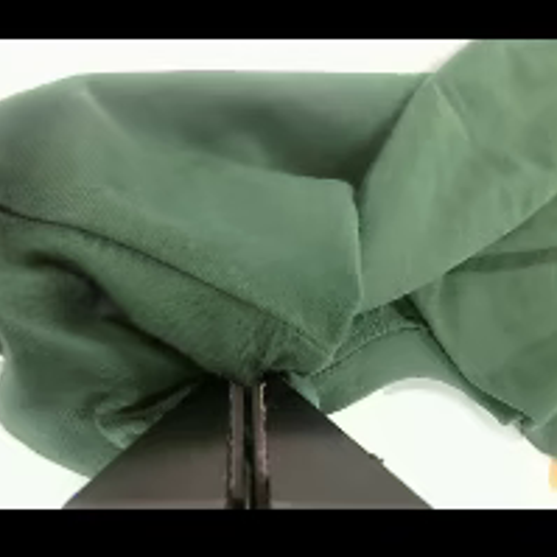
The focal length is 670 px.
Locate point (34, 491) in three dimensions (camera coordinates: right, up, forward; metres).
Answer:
(-0.077, -0.067, 0.210)

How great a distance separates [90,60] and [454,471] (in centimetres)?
26.6

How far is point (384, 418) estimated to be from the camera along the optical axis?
30.6 cm

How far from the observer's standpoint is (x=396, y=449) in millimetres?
315

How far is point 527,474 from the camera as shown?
1.285 feet

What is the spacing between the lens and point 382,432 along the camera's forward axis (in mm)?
306

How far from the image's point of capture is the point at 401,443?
317mm

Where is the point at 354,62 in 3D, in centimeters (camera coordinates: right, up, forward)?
(2.8, 8.0, 25.2)

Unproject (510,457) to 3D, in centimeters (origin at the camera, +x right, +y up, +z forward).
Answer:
(12.9, -10.0, 37.7)

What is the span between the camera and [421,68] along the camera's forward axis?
27.1cm

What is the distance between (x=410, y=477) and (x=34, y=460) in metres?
0.19

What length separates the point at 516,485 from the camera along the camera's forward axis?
1.267 ft

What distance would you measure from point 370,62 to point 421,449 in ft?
0.60

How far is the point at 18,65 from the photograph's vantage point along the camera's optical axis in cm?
18.2

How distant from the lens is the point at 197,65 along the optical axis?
0.21 meters
